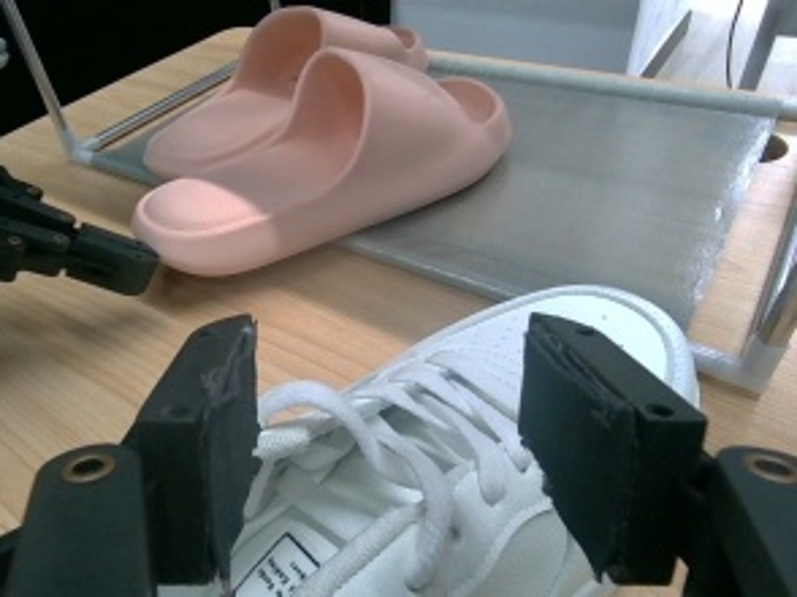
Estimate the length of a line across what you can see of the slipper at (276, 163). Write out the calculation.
Real size ≈ 23.4 cm
Opposite edges: (134, 216), (485, 86)
Apparent size = √((485 − 134)² + (216 − 86)²) = 374 px
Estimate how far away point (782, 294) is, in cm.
21.1
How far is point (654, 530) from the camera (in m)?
0.07
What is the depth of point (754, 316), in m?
0.27
